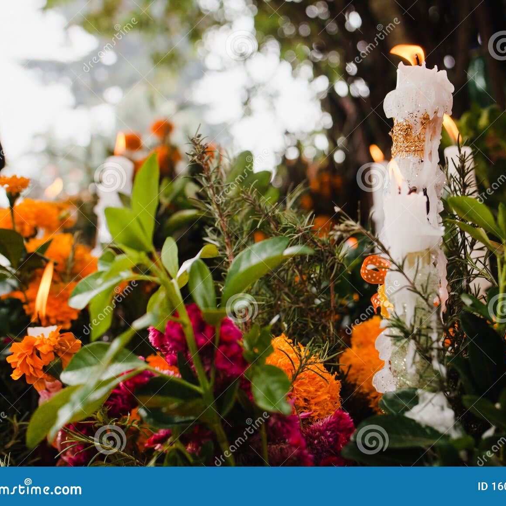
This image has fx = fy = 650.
Say whether the white candle at (472,192) sits closer to the lens than the lit candle at (415,239) does.
Answer: no
am i right that the orange marigold flower at (364,360) is further from camera than the magenta celosia flower at (204,344)
Answer: yes
is point (206,370) further away than 0.2 meters from cam
Answer: yes
